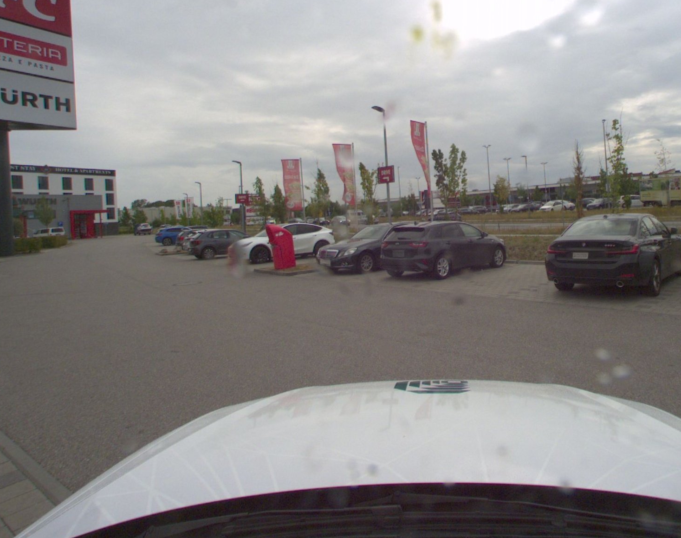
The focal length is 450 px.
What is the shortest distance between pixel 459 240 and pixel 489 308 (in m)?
4.70

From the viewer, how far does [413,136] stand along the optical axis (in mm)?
22192

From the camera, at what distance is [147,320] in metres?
8.69

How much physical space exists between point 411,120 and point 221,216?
2007 inches

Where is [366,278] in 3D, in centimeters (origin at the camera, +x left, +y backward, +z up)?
(-79, -1245, -23)

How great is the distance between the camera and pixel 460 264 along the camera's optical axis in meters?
11.6

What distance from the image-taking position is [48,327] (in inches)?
346

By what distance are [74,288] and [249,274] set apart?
4.75m

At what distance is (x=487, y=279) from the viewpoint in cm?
1047

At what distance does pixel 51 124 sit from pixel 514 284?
38.0m

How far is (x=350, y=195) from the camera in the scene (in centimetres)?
2898

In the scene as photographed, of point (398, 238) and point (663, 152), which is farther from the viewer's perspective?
point (663, 152)

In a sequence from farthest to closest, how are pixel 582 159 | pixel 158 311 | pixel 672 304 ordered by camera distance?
pixel 582 159 > pixel 158 311 > pixel 672 304

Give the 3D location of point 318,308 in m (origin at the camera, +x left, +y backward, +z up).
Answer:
(0.30, -8.43, -0.67)

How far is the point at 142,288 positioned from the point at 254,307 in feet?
19.4

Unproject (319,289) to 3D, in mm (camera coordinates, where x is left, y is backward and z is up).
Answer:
(374, -10793, -444)

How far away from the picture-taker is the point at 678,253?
8250mm

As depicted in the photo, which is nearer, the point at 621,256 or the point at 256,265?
the point at 621,256

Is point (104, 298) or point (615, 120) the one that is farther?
point (615, 120)

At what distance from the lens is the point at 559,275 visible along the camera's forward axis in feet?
25.1

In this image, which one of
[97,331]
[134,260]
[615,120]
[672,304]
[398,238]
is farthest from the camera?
[134,260]

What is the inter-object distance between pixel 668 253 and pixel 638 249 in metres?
1.48

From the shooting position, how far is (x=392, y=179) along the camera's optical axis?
1753 cm
